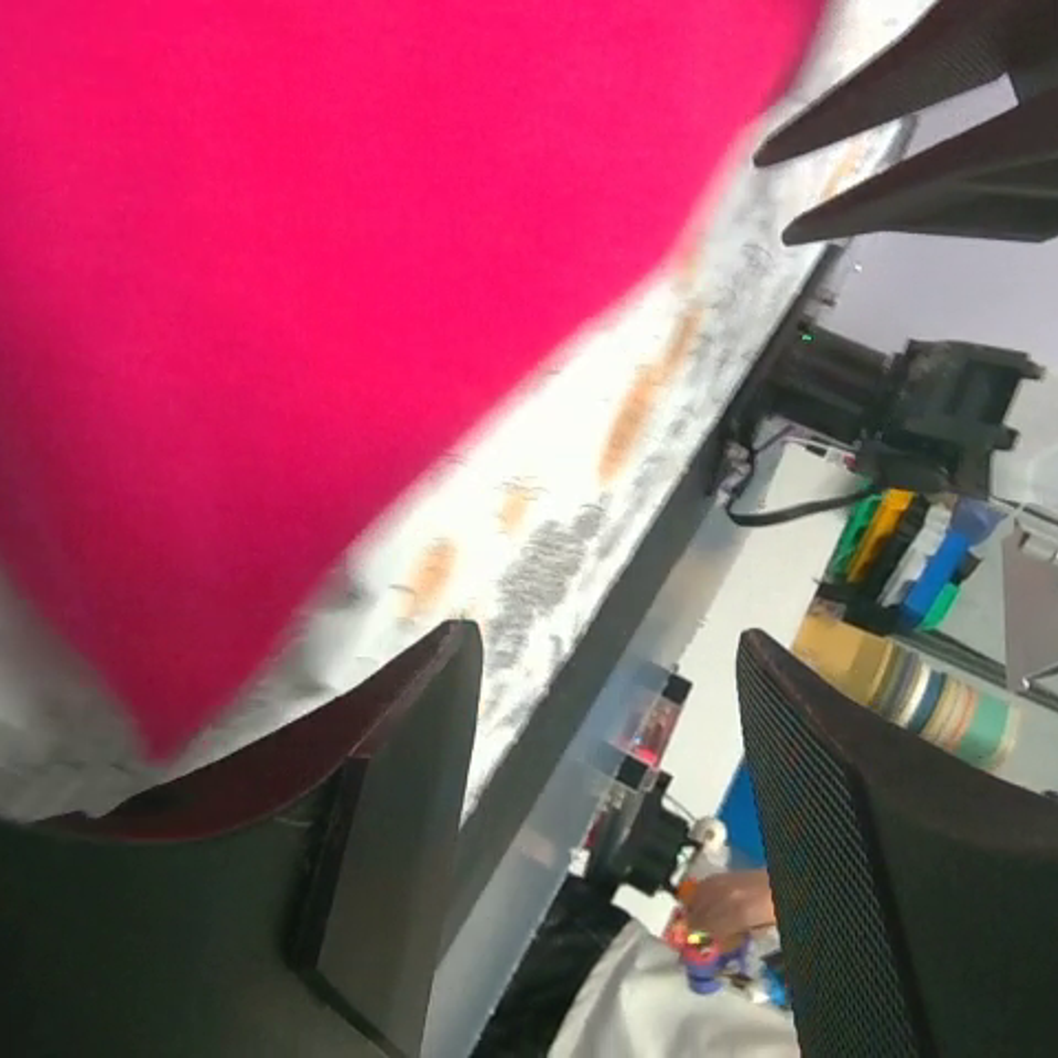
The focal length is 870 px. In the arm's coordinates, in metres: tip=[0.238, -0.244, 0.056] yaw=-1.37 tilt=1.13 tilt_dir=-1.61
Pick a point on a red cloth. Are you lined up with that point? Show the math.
Red cloth: at (245, 247)
Where the gripper would land if it went straight down: (386, 542)
Error right in the image ≈ -0.004 m
Error up in the image ≈ 0.077 m
Image right, in the arm's axes = (cos(yaw), sin(yaw)) = (cos(-1.37), sin(-1.37)) = (0.199, -0.980)
Image up, in the arm's axes = (-sin(yaw), cos(yaw)) = (0.980, 0.199)
Move = error right × image right + error up × image up = -0.004 × (0.199, -0.980) + 0.077 × (0.980, 0.199) = (0.075, 0.019) m
New position = tip + move = (0.238, -0.244) + (0.075, 0.019) = (0.313, -0.225) m
Length of the move = √(0.075² + 0.019²) = 0.077 m
Lined up (within 0.02 m)? 0.077 ≥ 0.02, so no
